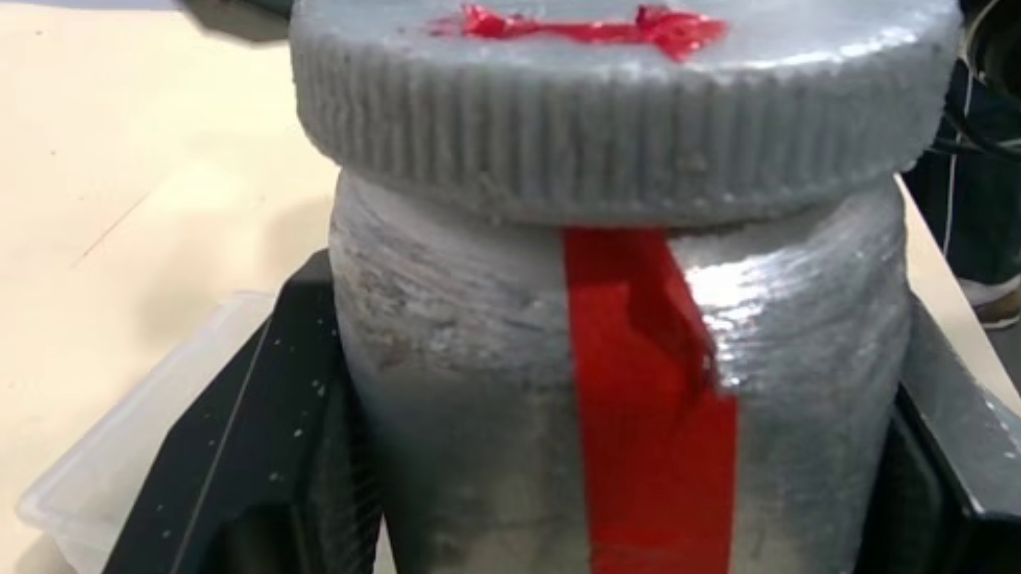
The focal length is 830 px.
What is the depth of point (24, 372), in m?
0.32
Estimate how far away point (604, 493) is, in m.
0.06
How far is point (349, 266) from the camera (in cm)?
6.4
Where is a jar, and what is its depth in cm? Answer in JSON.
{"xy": [610, 476], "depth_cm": 5.8}
